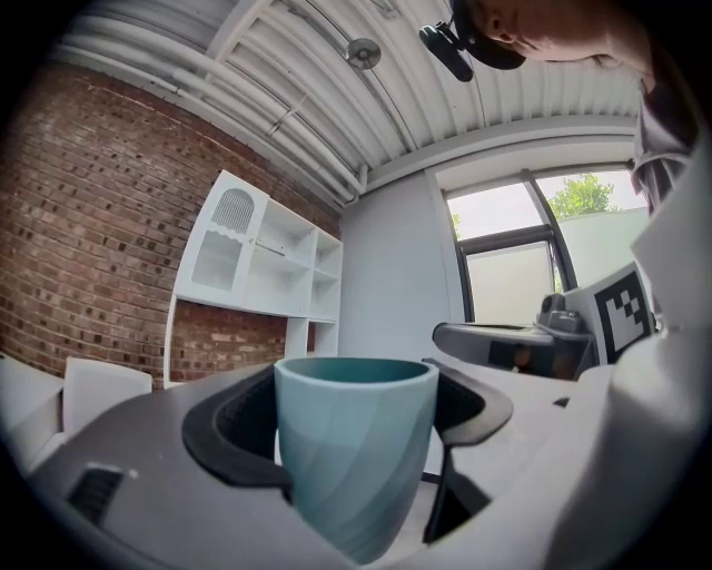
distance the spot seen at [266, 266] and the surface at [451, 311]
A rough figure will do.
1.29 metres
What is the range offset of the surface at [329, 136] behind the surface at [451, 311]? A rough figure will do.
0.25 metres
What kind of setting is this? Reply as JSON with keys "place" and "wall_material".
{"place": "indoor room", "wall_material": "brick"}
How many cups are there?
Just one.
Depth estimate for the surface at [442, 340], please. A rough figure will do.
0.15 metres
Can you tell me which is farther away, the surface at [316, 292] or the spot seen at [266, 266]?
The surface at [316, 292]
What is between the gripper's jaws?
A teal cup is between the gripper's jaws.
